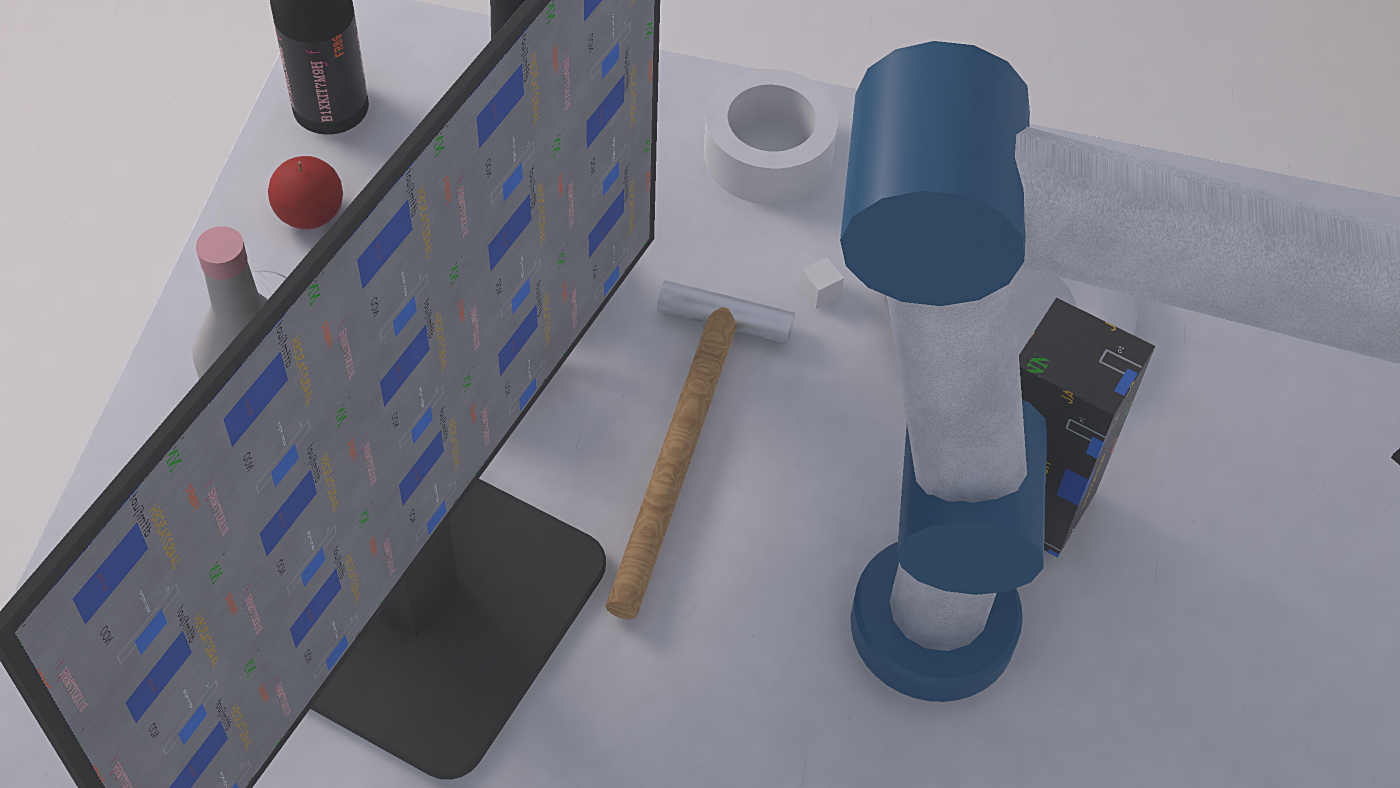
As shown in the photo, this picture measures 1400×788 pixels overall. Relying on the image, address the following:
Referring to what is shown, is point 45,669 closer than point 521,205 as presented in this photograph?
Yes

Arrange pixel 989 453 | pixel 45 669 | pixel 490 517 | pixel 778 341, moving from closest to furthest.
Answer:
pixel 45 669
pixel 989 453
pixel 490 517
pixel 778 341

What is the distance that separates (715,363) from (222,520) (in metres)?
0.590

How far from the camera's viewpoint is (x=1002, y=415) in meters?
1.146

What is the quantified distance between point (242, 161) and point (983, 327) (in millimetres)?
825

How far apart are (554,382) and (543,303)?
0.240 meters

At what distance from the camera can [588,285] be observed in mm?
1376

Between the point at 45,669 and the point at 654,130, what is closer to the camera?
the point at 45,669

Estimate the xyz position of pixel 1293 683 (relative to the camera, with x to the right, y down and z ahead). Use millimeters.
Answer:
(438, 214, 1418)

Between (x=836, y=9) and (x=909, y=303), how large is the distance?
1766mm

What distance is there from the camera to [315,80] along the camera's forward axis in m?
1.620

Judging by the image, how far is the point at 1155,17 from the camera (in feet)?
9.065

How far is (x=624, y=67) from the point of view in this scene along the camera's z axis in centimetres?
125.2

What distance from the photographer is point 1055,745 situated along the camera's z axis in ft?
4.542

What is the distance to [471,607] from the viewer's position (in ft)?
4.651

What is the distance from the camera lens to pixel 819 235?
163.5 centimetres

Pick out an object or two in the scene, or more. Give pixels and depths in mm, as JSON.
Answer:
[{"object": "monitor", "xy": [366, 451], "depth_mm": 1144}]

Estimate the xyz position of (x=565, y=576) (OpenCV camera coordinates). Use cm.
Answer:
(-10.0, 13.6, 143.5)
